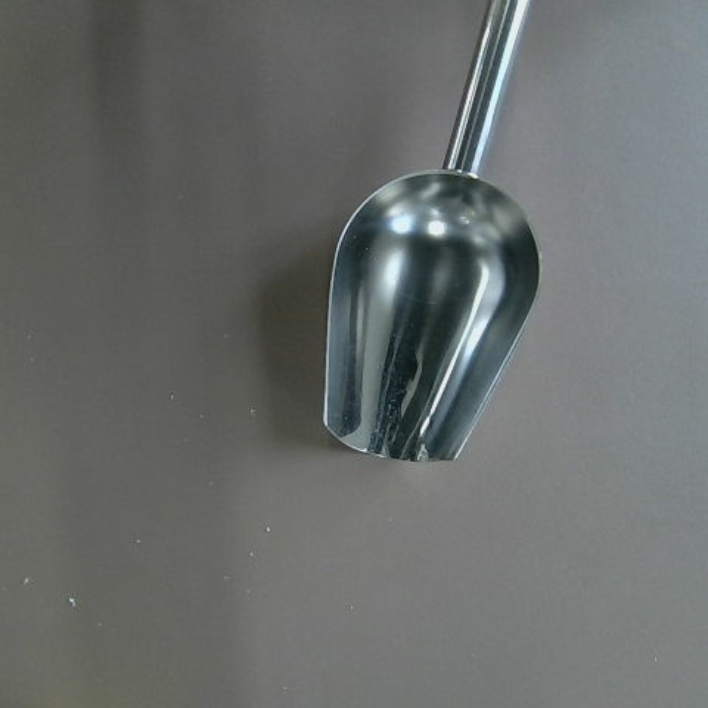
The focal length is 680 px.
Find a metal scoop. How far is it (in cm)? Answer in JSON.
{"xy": [434, 273], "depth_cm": 34.1}
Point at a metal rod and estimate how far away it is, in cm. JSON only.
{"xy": [463, 155], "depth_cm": 31.8}
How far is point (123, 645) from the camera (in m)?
0.37
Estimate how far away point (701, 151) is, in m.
0.36
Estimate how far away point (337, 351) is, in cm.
33.8
